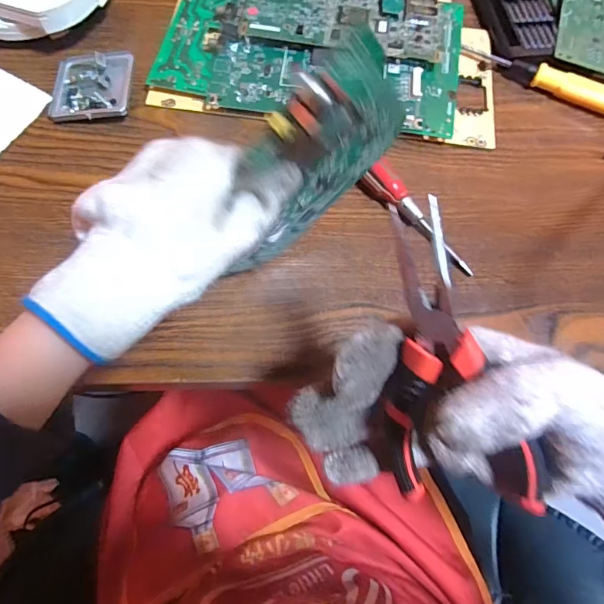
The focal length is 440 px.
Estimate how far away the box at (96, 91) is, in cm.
38.1
